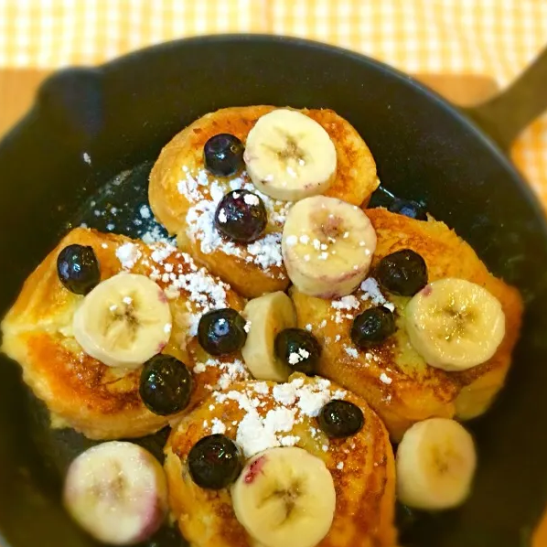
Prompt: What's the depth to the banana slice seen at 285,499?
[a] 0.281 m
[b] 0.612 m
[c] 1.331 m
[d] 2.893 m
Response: [a] 0.281 m

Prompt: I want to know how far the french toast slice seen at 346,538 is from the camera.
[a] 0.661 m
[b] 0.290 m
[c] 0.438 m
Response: [b] 0.290 m

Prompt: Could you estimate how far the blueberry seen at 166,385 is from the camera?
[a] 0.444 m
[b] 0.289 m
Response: [b] 0.289 m

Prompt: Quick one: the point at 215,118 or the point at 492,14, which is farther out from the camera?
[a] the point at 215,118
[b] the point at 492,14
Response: [b] the point at 492,14

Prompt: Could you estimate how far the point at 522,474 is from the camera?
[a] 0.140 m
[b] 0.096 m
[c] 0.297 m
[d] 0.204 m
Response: [c] 0.297 m

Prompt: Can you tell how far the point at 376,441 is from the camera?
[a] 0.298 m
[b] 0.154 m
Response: [a] 0.298 m

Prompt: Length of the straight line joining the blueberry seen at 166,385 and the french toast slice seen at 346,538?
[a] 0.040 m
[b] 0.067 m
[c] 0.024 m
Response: [b] 0.067 m

